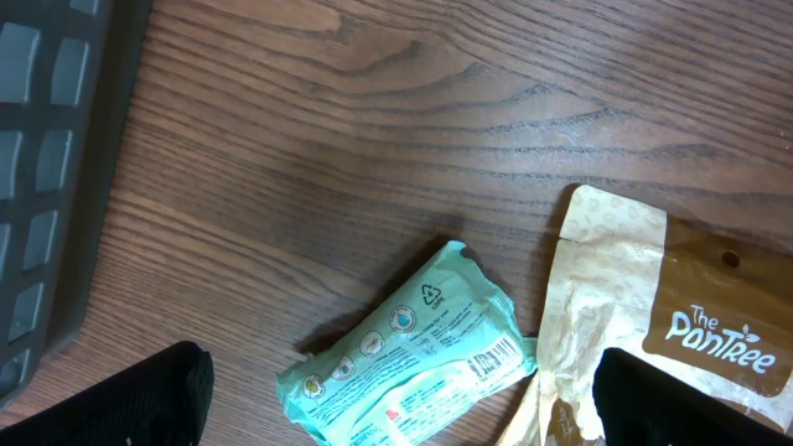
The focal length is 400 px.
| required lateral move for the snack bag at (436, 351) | Right |
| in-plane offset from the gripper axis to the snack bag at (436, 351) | Right: 1.9cm; down: 6.7cm |
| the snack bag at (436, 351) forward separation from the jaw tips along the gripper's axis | 7.5cm |
